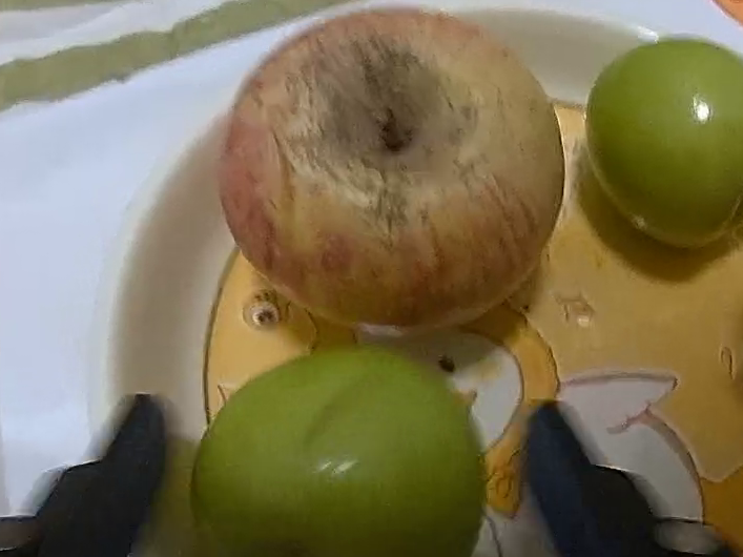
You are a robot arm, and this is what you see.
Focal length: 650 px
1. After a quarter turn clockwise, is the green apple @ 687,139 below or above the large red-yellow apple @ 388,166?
below
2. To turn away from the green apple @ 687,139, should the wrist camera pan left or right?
left
